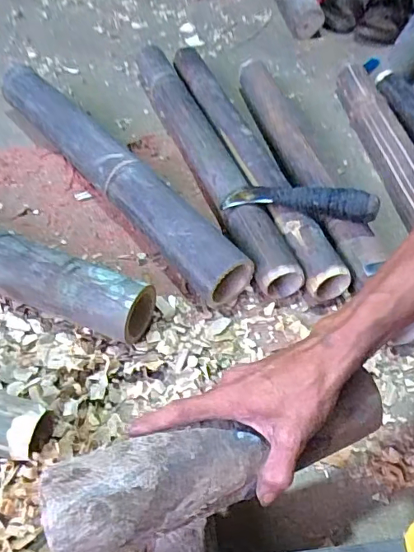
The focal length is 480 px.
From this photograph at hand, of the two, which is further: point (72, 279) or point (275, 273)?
point (275, 273)

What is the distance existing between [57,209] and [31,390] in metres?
0.318

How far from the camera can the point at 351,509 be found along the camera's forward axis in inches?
18.45

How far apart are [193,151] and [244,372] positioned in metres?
0.499

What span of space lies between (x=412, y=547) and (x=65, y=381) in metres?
0.363

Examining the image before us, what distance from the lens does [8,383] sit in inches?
20.40

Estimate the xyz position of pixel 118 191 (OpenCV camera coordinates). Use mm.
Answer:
(-124, -116, 675)

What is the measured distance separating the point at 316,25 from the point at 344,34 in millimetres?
65

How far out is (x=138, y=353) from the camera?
556 mm

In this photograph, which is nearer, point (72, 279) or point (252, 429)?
point (252, 429)

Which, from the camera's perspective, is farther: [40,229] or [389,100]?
[389,100]

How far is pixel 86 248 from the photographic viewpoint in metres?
0.673

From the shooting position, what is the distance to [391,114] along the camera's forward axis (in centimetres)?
85.3

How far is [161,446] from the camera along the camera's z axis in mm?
326

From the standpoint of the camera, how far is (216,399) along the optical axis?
1.096 ft

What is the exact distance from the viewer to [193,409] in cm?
33.5

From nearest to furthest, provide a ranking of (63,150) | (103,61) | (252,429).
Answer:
(252,429) < (63,150) < (103,61)

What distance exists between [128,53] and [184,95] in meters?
0.291

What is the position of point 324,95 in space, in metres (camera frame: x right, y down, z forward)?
(0.228, -0.349, 0.964)

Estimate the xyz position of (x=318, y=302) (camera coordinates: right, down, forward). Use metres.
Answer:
(0.146, 0.036, 0.627)

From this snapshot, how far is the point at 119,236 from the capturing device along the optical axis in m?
0.690

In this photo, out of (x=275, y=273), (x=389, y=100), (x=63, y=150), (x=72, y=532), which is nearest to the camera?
(x=72, y=532)

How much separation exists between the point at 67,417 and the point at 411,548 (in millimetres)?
335
